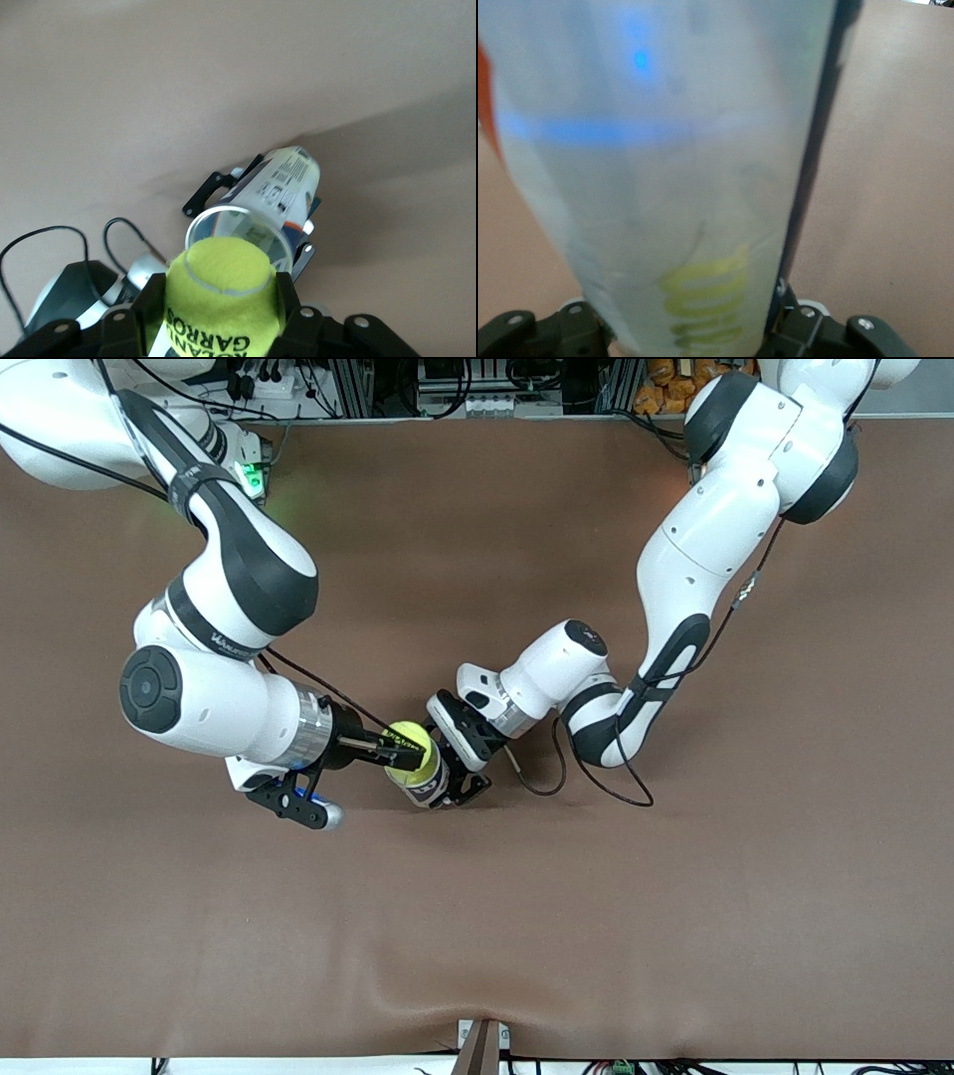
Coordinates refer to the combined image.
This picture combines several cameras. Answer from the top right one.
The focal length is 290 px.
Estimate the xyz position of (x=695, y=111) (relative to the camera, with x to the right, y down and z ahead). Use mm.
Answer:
(-10, -30, 124)

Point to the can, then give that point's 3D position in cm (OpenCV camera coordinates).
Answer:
[664,163], at (-2.3, -0.8, 12.4)

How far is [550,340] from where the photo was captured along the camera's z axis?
3.57 inches

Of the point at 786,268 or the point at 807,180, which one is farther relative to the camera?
the point at 807,180

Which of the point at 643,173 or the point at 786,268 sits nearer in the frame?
the point at 643,173

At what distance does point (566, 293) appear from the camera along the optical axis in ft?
0.67

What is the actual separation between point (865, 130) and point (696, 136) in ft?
1.01

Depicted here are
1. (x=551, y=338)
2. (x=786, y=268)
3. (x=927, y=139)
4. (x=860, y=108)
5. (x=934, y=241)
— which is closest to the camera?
(x=551, y=338)

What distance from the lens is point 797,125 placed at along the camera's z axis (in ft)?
0.59

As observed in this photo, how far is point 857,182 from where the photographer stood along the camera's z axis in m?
0.29

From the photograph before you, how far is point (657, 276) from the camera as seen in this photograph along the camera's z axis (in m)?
0.12

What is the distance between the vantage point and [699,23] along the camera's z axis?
0.12 meters

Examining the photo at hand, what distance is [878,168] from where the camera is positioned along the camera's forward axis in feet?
1.02

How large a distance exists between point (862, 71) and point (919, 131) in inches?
6.57

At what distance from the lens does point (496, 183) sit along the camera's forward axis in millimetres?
275

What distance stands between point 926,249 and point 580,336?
26.8cm

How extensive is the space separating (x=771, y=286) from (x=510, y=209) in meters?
0.24

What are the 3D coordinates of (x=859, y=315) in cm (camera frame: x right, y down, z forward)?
(4.8, 4.6, 9.8)
